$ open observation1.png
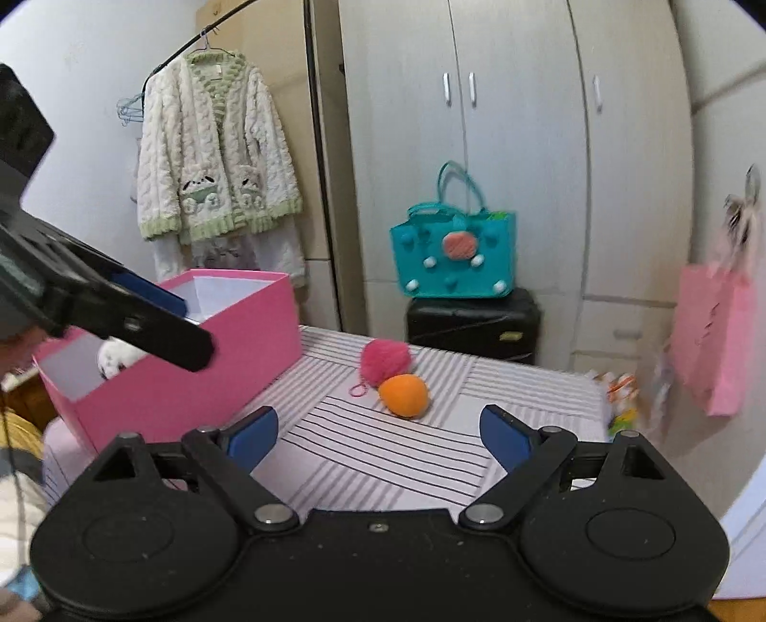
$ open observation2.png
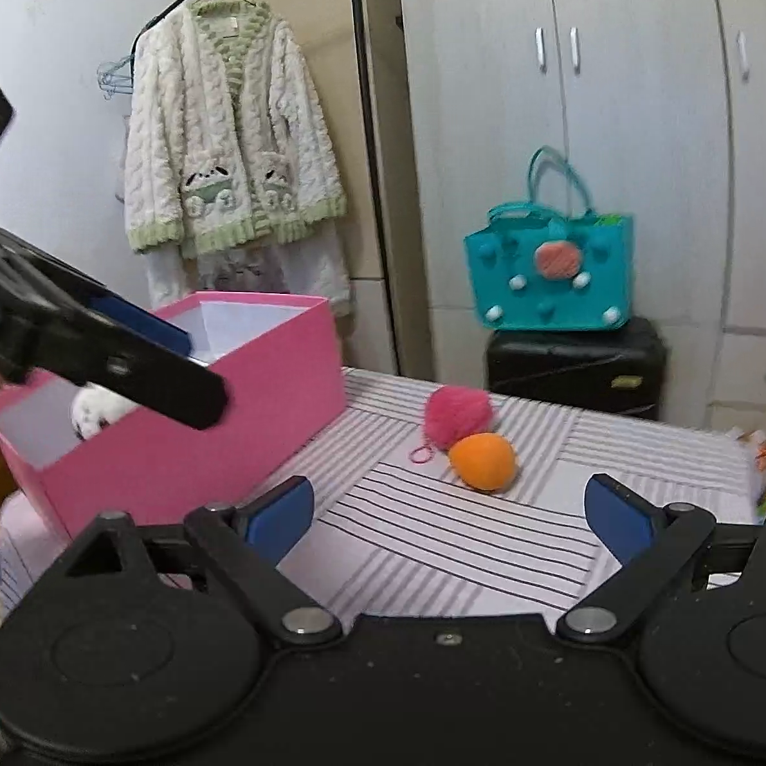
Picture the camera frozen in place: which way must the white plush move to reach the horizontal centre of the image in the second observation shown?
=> Right.
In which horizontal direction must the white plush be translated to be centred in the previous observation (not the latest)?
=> Right.
